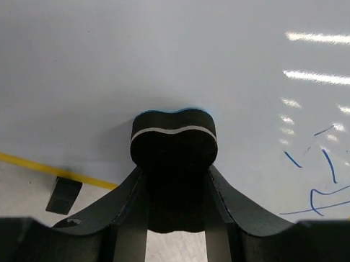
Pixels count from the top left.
Operator: Could you estimate how far the black clip at x=63, y=195 is from the camera?
Robot: about 159 mm
Operator: Check if point x=315, y=162 is closer to camera than the black eraser at x=174, y=138.
Robot: nope
Operator: Depth estimate for point x=127, y=116, please.
Robot: about 136 mm
Operator: Depth to point x=226, y=228, please.
Robot: about 68 mm
Operator: Depth-wise, which is further back, point x=244, y=146 or point x=65, y=235?
Robot: point x=244, y=146
Operator: Tell me how far into the scene point x=343, y=15 sits, measured from the camera.
Robot: about 109 mm
